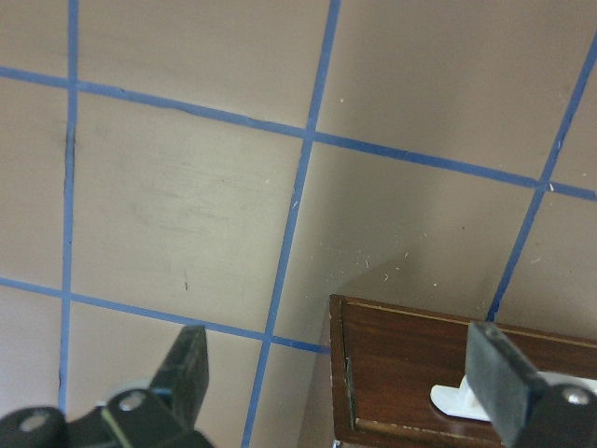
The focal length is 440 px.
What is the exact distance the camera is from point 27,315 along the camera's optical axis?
0.515 metres

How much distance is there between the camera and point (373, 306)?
0.469 meters

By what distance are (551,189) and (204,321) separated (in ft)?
1.305

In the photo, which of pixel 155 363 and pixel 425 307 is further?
pixel 155 363

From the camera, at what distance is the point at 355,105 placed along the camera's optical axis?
1.386ft

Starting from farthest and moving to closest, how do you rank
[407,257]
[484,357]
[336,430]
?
[407,257] > [336,430] > [484,357]

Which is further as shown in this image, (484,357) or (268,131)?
(268,131)

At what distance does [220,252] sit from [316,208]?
117mm

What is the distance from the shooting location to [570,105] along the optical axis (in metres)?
0.411

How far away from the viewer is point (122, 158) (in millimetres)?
451

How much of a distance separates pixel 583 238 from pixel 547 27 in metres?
0.213

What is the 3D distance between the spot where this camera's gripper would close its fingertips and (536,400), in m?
0.072

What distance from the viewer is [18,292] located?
0.506 metres

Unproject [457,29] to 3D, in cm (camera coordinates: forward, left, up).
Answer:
(39.6, -13.8, 17.6)

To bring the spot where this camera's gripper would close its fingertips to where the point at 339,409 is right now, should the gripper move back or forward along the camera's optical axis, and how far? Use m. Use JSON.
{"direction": "forward", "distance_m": 0.158}

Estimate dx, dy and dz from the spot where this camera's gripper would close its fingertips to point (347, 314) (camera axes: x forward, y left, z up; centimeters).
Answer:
(28.6, -3.1, -5.4)

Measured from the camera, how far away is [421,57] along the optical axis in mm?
405

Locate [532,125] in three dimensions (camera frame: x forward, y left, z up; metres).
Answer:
(0.419, -0.218, 0.094)

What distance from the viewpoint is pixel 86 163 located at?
45.5 cm

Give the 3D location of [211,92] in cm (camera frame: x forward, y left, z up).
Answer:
(42.6, 9.3, 12.7)

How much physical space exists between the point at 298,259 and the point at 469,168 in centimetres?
20.0

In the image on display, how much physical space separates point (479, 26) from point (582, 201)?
0.202 m

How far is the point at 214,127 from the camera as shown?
43.6 cm

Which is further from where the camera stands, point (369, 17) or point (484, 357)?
point (369, 17)

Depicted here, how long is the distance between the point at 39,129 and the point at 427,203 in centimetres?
40.6

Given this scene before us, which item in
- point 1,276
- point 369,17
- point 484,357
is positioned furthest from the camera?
point 1,276

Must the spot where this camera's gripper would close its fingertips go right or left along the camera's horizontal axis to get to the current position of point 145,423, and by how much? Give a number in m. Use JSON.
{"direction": "left", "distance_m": 0.045}
